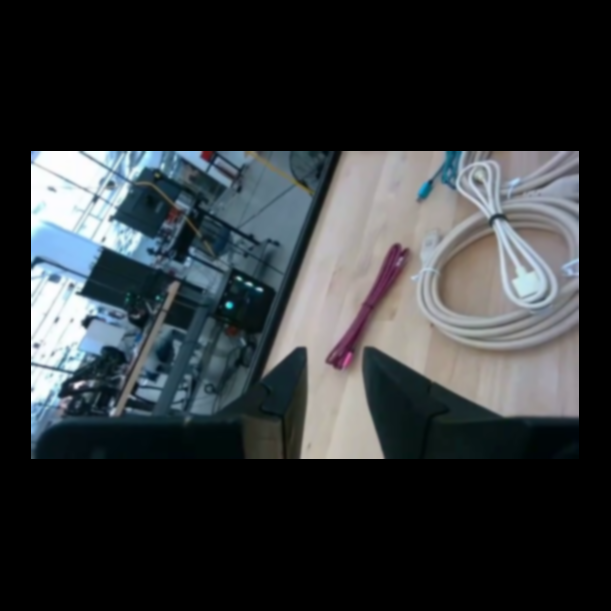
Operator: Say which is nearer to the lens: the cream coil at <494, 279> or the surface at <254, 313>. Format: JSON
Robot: {"result": "cream coil at <494, 279>"}
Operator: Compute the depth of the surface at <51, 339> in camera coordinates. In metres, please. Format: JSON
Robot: {"result_m": 2.93}
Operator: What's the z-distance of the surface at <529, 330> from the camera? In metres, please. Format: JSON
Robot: {"result_m": 0.19}
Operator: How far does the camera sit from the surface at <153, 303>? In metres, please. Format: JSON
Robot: {"result_m": 2.57}
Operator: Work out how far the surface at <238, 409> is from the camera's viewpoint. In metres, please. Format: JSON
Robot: {"result_m": 0.06}
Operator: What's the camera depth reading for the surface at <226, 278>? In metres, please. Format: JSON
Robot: {"result_m": 2.50}
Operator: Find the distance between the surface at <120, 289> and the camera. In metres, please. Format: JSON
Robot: {"result_m": 2.65}
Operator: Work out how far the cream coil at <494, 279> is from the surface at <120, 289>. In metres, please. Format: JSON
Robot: {"result_m": 3.12}
